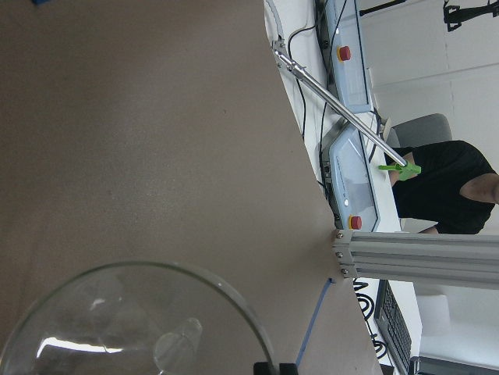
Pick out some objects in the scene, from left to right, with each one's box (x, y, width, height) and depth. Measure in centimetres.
1. blue tape strip: [296, 278, 39, 89]; 48.3 cm
2. red emergency stop button: [337, 46, 14, 16]; 74.8 cm
3. red emergency stop button: [349, 216, 13, 14]; 76.4 cm
4. black keyboard: [374, 280, 38, 94]; 106.8 cm

